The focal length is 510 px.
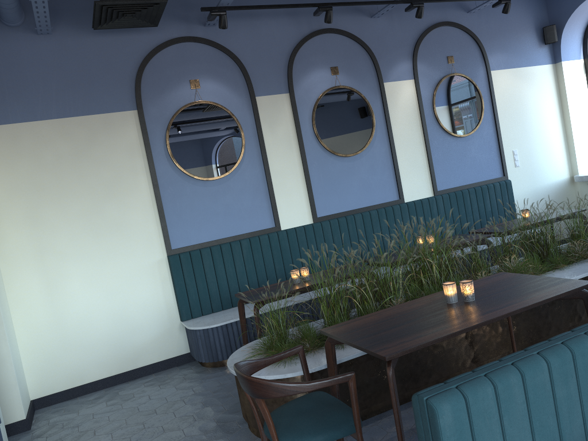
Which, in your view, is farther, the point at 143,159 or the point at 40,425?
the point at 143,159

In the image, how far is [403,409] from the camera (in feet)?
11.3

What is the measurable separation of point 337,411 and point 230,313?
2893 mm

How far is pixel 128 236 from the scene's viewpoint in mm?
5157

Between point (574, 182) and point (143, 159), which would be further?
point (574, 182)

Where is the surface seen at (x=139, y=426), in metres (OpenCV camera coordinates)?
(-1.20, 1.61, 3.97)

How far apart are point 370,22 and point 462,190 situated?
248cm

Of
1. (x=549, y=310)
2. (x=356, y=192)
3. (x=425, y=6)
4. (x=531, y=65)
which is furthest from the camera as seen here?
(x=531, y=65)

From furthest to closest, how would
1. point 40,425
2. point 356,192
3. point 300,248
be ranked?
point 356,192 → point 300,248 → point 40,425

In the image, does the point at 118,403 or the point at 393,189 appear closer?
the point at 118,403

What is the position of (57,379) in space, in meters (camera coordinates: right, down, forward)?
(-2.27, 1.52, 4.89)

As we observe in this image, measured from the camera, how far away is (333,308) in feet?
12.2

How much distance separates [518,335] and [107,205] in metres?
3.92

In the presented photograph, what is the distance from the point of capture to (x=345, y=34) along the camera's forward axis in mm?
6148

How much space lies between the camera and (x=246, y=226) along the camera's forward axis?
222 inches

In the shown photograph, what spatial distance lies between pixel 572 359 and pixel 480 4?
625 centimetres

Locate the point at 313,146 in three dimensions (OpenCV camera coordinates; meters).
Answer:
(0.23, -0.87, 5.99)

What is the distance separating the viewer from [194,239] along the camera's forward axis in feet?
17.8

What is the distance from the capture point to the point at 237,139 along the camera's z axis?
5610 mm

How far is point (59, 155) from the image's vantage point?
492 centimetres

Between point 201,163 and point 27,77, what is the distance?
1.82 meters

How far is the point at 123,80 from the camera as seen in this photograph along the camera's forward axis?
16.9ft

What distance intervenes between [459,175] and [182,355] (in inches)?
166
